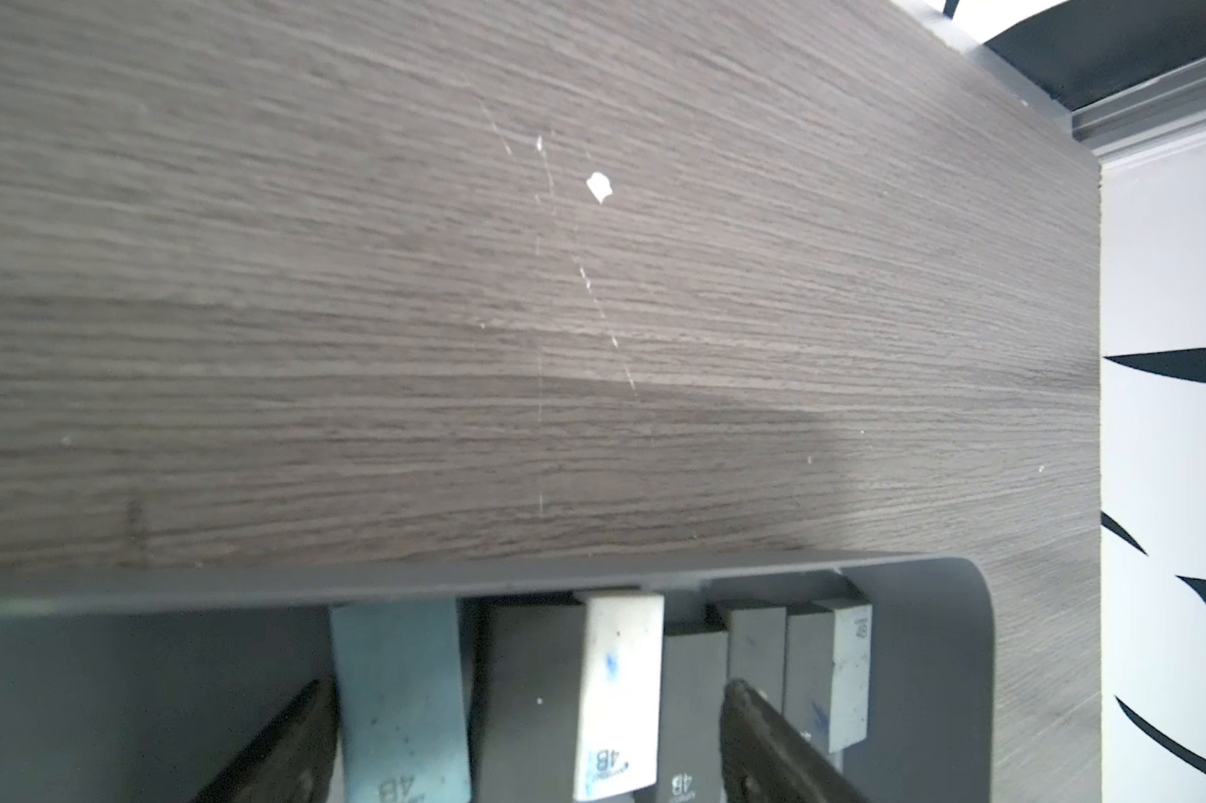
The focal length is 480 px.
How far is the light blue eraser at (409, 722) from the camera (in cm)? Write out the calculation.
Actual size ≈ 2.4 cm
Opposite edges: (343, 728), (464, 718)
Apparent size = √((464 − 343)² + (728 − 718)²) = 121 px
Distance = focal length × actual size / apparent size = 480 × 2.4 / 121 = 9.5 cm
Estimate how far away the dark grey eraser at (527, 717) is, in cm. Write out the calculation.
Actual size ≈ 2.6 cm
Opposite edges: (471, 714), (577, 721)
Apparent size = √((577 − 471)² + (721 − 714)²) = 106 px
Distance = focal length × actual size / apparent size = 480 × 2.6 / 106 = 11.8 cm
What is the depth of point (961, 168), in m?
0.220
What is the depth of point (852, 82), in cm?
18.3
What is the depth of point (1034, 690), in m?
0.245
